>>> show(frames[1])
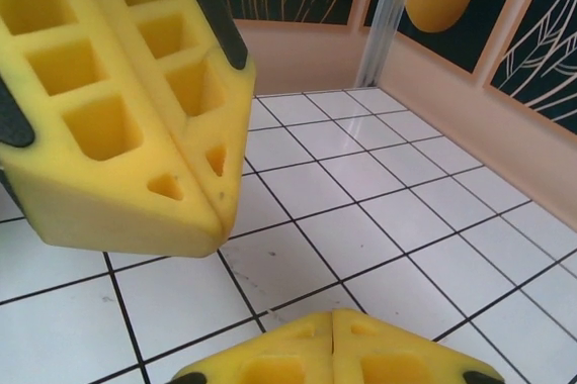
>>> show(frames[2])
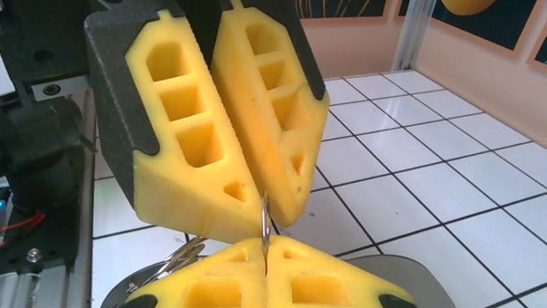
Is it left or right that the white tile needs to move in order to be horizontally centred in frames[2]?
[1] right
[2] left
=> 2
